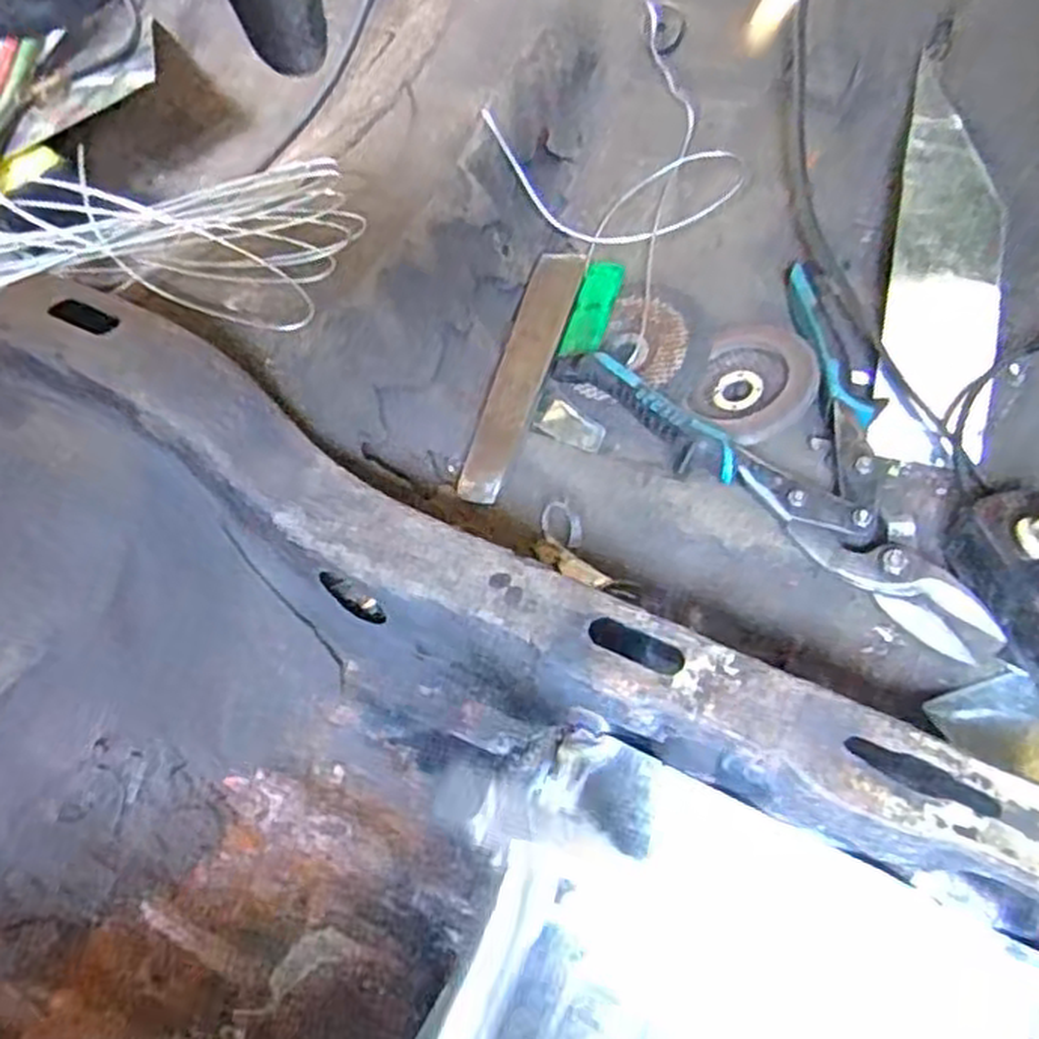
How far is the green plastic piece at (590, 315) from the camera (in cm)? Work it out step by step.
Edges: (609, 262), (576, 355)
Actual span: about 5.8 cm
Span in pixels = sqrt((609 - 576)^2 + (355 - 262)^2) = 99 px
Focal length: about 870 px
Depth = focal length * actual span / span in pixels = 870 * 5.8 / 99 = 51.0 cm
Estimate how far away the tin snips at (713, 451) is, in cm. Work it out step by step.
Edges: (579, 292), (979, 667)
Actual span: about 28.4 cm
Span in pixels = sqrt((979 - 579)^2 + (667 - 292)^2) = 548 px
Depth = focal length * actual span / span in pixels = 870 * 28.4 / 548 = 45.1 cm
